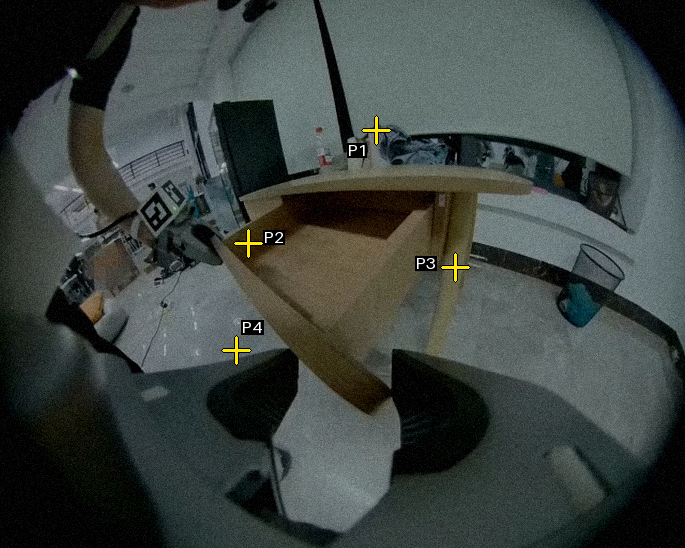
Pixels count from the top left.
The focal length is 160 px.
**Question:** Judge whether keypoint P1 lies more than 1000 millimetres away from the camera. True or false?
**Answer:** false

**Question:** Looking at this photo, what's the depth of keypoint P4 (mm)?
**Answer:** 494 millimetres

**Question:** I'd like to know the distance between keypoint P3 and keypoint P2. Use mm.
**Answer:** 417 millimetres

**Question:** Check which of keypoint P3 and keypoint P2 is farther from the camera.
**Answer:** keypoint P2

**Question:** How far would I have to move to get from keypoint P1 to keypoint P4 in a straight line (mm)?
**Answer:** 1103 millimetres

